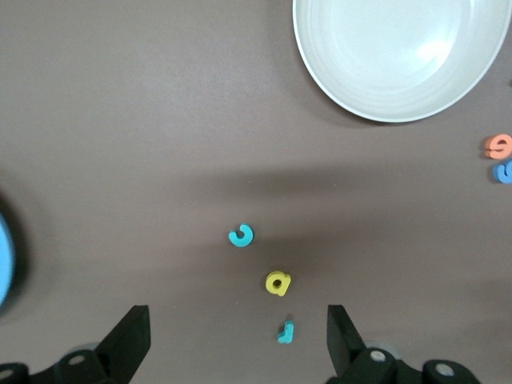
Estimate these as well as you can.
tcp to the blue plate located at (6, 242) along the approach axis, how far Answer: 14.0 centimeters.
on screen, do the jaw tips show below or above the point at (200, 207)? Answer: Below.
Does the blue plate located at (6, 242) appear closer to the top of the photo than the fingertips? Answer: Yes.
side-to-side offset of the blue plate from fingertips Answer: 23.9 centimeters left.
